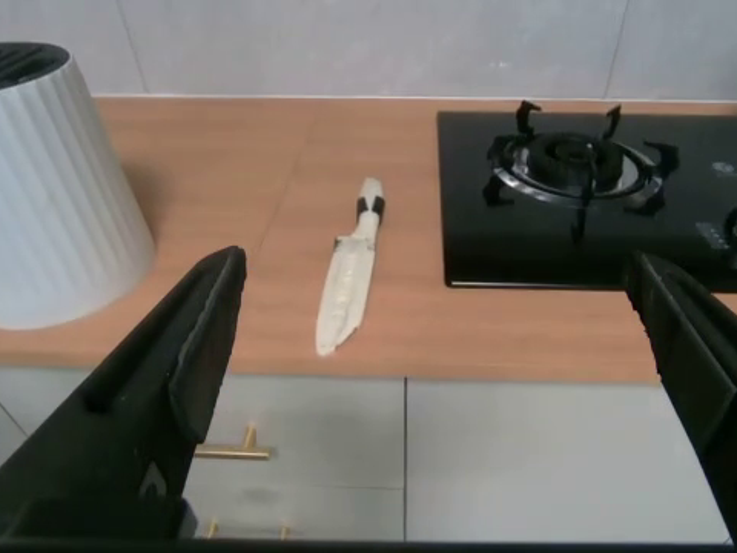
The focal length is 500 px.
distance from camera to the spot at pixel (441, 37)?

82.4cm

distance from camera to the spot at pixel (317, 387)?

47.3cm

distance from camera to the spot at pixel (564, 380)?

41.3cm

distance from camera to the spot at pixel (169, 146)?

71.8cm

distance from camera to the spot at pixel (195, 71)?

89.1cm

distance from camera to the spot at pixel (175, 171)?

66.1cm

